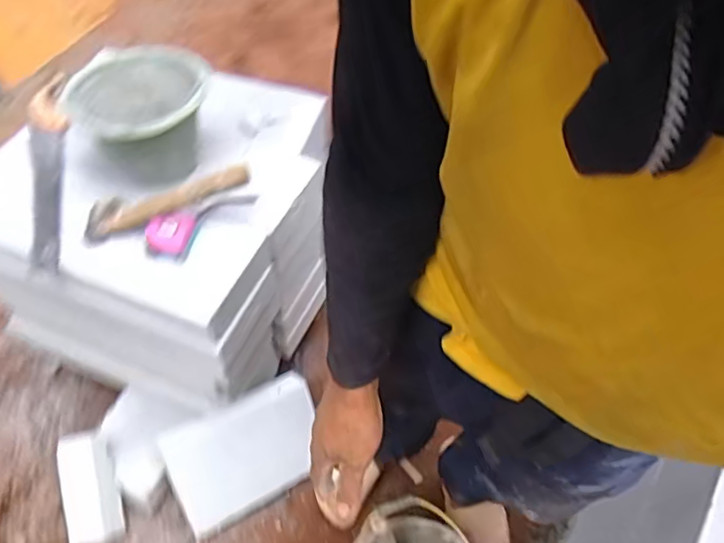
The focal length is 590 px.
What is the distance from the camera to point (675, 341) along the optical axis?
0.25 m

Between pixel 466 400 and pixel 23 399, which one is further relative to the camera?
pixel 23 399

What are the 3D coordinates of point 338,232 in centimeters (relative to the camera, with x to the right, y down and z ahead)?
(-1.8, -3.0, 45.2)

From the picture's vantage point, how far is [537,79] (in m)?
0.21

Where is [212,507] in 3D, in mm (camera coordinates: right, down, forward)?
(-290, 457, 1135)

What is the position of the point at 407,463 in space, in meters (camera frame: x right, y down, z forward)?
(0.101, 0.421, 1.287)

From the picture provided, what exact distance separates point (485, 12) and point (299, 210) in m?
0.92

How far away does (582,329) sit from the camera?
0.951 feet

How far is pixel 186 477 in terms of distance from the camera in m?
1.10

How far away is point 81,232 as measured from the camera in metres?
1.05

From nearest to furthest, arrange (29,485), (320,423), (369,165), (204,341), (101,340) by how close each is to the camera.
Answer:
(369,165) < (320,423) < (204,341) < (29,485) < (101,340)

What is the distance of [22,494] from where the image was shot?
1130mm

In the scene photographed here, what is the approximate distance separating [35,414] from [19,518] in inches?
11.70

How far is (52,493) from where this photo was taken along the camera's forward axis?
115.4 centimetres

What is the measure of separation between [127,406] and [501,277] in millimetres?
1107

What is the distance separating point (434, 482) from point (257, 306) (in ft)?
1.85

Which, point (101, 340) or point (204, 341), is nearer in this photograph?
point (204, 341)

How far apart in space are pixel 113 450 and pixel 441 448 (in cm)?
69.1

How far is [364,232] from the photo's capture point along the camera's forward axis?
441mm

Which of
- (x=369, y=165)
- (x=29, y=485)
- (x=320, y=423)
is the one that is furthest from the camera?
(x=29, y=485)

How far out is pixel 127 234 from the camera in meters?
1.02

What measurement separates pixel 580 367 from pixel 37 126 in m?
1.22

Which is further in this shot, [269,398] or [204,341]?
[269,398]
